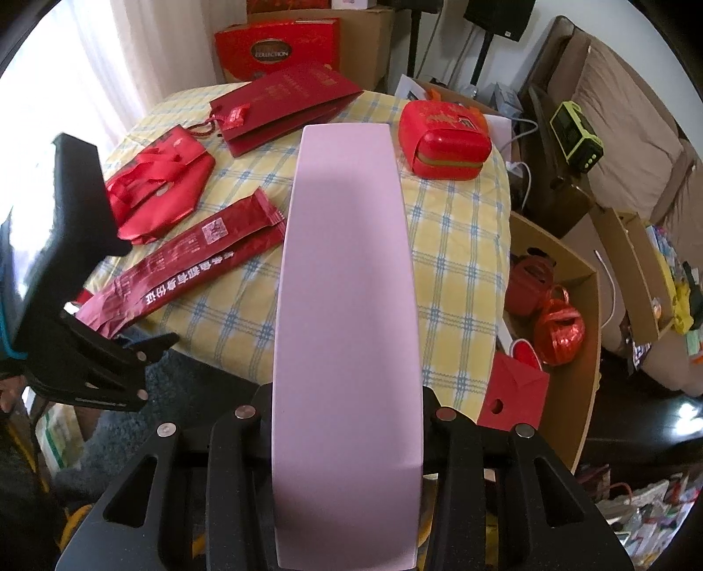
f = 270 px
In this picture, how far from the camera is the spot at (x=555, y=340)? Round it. Its depth is about 0.30 metres.
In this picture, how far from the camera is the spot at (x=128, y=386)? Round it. Its depth is about 0.11 metres.
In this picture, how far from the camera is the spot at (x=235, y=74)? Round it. Its depth is about 0.52 metres.
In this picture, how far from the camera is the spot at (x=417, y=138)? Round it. Its depth is about 0.22 metres.
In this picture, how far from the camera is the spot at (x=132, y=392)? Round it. Its depth is about 0.11 metres.
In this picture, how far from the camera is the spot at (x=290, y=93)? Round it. Its depth is about 0.25 metres.
